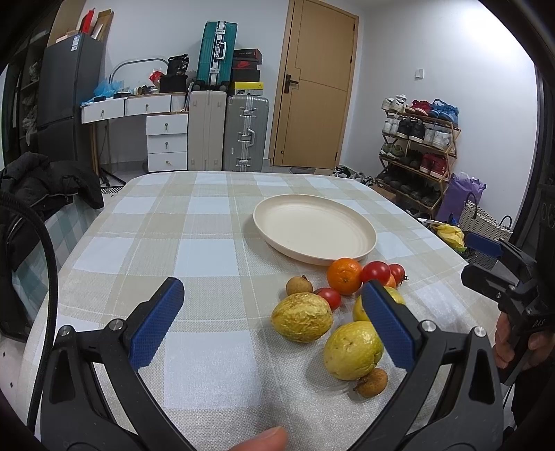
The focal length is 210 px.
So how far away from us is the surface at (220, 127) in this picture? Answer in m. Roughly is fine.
Roughly 2.0 meters.

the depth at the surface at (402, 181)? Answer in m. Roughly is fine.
Roughly 1.8 meters.

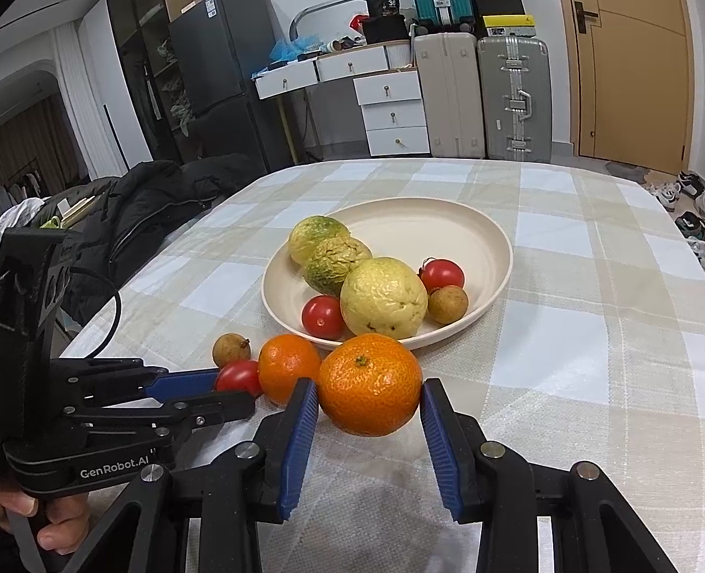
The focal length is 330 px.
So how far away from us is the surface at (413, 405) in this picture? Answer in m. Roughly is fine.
Roughly 0.1 meters.

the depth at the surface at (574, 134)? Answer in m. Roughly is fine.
Roughly 1.5 meters.

